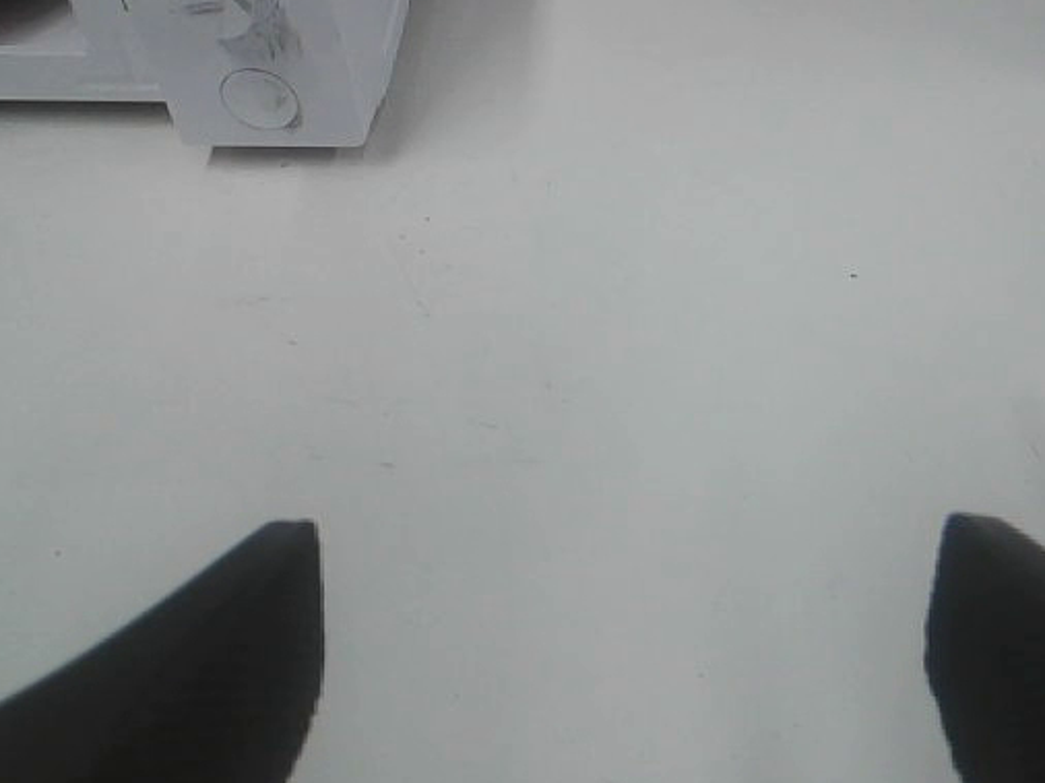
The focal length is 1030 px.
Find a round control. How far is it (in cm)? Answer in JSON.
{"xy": [259, 96], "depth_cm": 49.6}
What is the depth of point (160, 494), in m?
0.409
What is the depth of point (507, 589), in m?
0.383
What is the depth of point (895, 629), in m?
0.375
